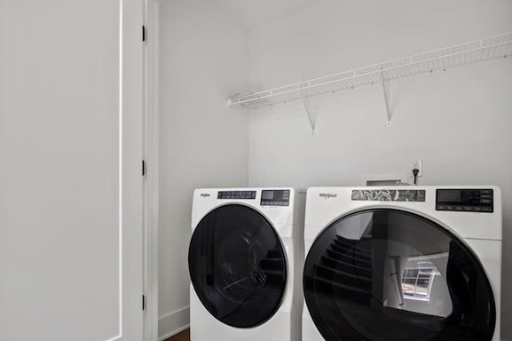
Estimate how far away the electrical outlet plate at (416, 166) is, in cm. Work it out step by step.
Endpoints: (417, 158), (417, 176)
True size ≈ 10.7 cm
Apparent size = 176 − 158 = 18 px
Focal length ≈ 280 px
Distance = focal length × true size ÷ apparent size = 280 × 10.7 ÷ 18 = 166.4 cm
